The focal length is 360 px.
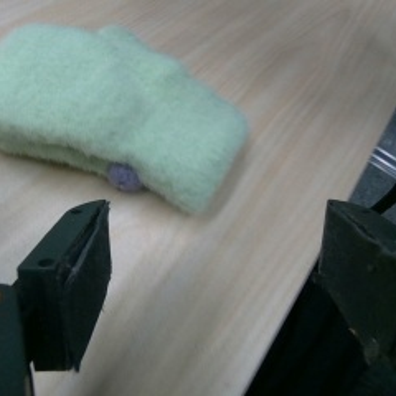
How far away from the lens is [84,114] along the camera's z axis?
0.132 meters

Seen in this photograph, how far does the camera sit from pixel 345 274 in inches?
3.29

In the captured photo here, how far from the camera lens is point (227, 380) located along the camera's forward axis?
0.120m

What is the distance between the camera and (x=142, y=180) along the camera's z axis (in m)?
0.141

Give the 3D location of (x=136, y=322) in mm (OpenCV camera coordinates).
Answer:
(-21, 43, 123)

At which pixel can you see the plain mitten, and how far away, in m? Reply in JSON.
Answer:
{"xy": [101, 116], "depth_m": 0.133}

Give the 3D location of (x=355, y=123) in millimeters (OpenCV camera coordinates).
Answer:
(88, -42, 202)

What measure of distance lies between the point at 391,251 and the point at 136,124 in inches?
3.92

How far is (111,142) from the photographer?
13.3 cm

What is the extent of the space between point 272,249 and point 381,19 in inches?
8.69

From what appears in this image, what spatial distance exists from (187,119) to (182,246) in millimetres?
52

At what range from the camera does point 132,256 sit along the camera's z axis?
0.134 metres

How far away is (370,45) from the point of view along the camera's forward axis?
0.805 ft

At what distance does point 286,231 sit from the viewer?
15.6 cm

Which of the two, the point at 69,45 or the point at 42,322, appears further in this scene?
the point at 69,45

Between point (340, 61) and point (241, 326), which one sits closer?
point (241, 326)

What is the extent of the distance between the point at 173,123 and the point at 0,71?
0.072 metres
